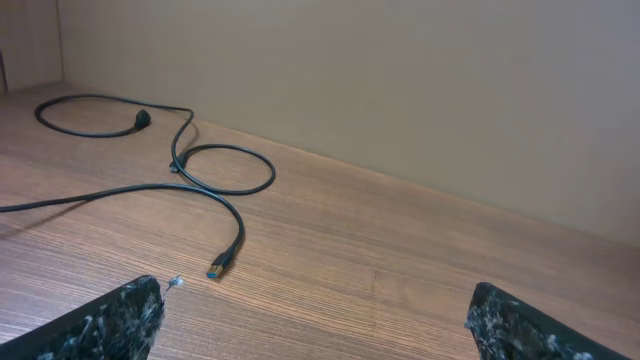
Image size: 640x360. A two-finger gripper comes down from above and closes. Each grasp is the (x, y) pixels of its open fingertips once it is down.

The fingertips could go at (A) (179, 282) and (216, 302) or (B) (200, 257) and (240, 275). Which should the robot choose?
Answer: B

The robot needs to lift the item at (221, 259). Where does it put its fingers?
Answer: [[211, 254], [239, 260]]

